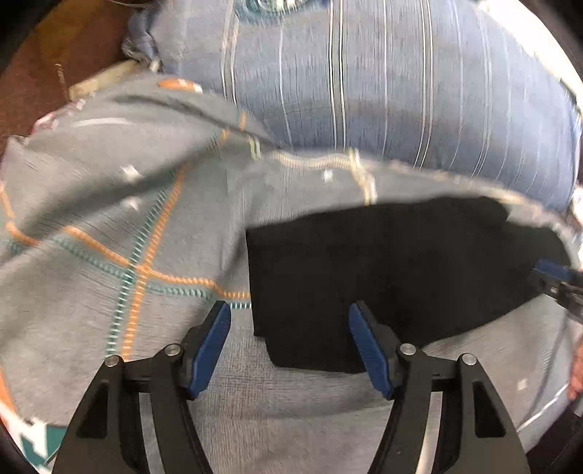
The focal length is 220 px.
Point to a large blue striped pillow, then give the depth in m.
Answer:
(364, 73), 0.246 m

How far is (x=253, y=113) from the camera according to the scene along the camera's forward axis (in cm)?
29.0

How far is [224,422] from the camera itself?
0.378 ft

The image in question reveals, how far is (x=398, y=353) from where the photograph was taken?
2.71 inches

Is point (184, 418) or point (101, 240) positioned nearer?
point (184, 418)

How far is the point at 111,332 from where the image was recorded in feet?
0.289

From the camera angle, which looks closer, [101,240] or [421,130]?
[101,240]

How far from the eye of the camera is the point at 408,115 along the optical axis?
27.8 cm

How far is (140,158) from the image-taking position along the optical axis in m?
0.130

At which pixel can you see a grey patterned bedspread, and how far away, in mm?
(109, 204), 108 mm

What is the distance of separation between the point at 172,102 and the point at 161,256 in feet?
0.644

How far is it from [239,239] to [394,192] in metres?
0.205

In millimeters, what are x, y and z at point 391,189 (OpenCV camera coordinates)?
(135, -74, 271)

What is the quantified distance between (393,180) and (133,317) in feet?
1.089

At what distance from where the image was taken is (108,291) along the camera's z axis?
0.321 ft

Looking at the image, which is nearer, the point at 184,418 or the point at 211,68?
the point at 184,418

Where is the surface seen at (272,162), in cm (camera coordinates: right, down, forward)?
(-2.3, -11.1, 28.4)

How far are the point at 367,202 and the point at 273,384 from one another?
214 mm

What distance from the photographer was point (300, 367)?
14.1 centimetres

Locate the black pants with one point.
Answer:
(383, 270)
